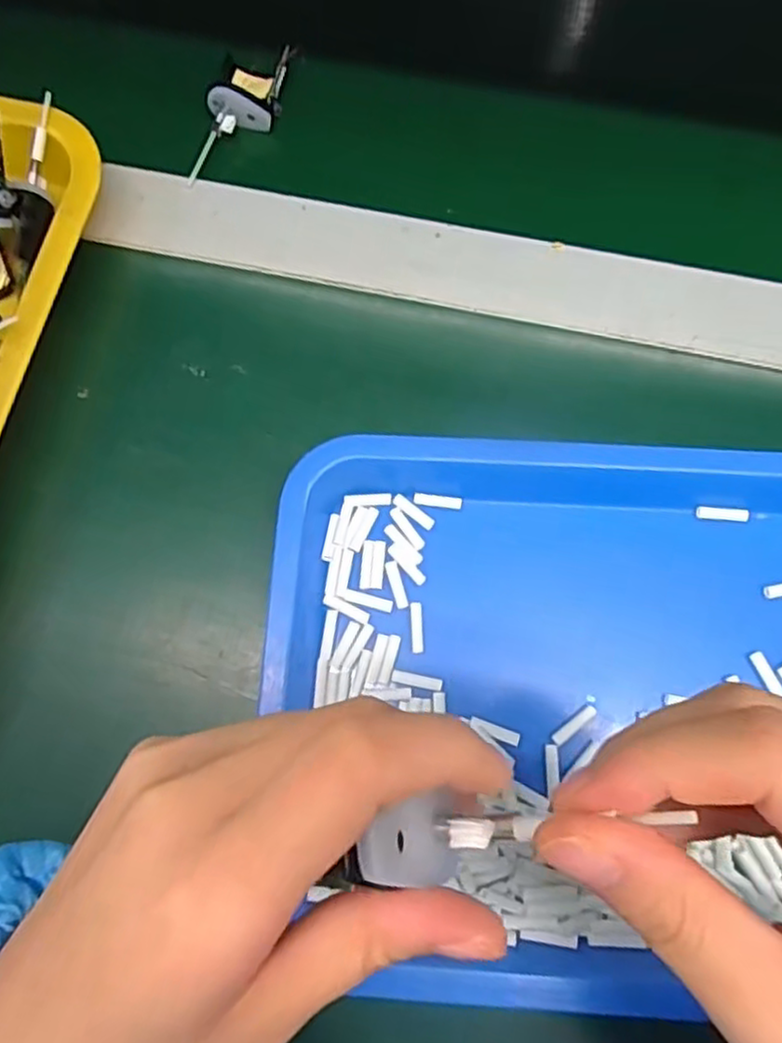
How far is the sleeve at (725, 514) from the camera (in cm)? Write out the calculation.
Edges: (694, 512), (749, 517)
Actual size ~ 2.6 cm
Apparent size = sqrt((749 - 694)**2 + (517 - 512)**2) = 55 px
Focal length ~ 700 px
Distance = focal length * actual size / apparent size = 700 * 2.6 / 55 = 33.1 cm
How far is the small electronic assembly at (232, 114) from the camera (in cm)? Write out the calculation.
Edges: (289, 45), (190, 183)
Actual size ~ 9.5 cm
Apparent size = sqrt((289 - 190)**2 + (183 - 45)**2) = 170 px
Distance = focal length * actual size / apparent size = 700 * 9.5 / 170 = 39.1 cm
